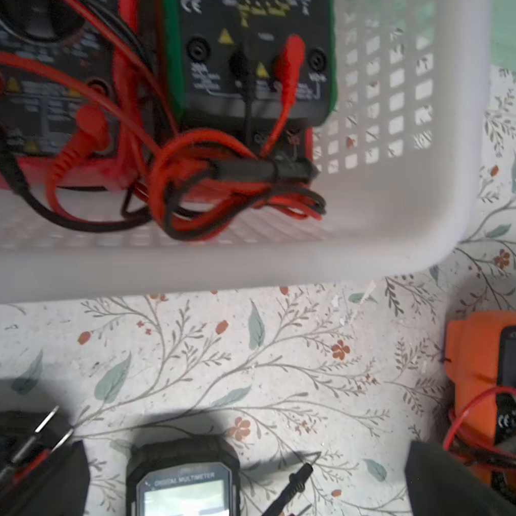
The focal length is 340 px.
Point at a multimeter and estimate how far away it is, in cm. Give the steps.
Pixel: (183, 476)
Edge pixels: (127, 501), (239, 501)
Apparent span = 239 - 127 = 112 px
Real span ≈ 6.3 cm
Distance = focal length * real span / apparent span = 340 * 6.3 / 112 = 19.1 cm
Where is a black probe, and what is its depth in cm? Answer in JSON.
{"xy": [0, 476], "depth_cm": 15.9}
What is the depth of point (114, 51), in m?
0.147
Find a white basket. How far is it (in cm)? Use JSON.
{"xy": [417, 3], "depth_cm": 15.3}
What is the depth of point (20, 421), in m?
0.178
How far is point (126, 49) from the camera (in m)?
0.145
